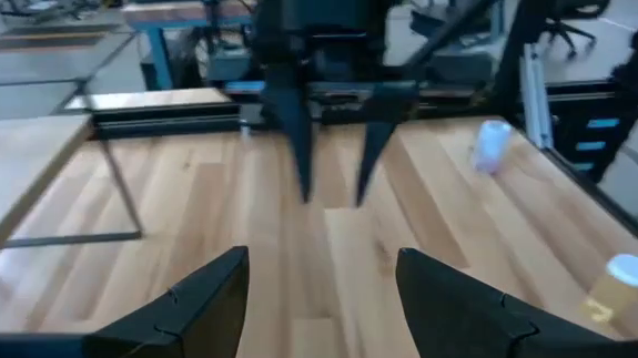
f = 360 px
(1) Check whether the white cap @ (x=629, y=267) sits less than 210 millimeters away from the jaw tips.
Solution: no
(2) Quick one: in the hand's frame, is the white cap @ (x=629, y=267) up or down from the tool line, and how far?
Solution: down 81 millimeters
